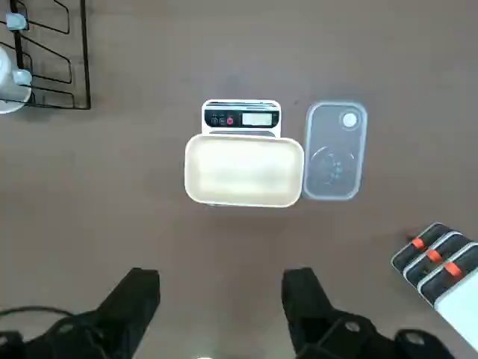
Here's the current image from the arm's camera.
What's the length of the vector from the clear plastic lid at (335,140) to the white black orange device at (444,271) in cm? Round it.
29 cm.
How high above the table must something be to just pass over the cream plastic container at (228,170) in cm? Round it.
9 cm.
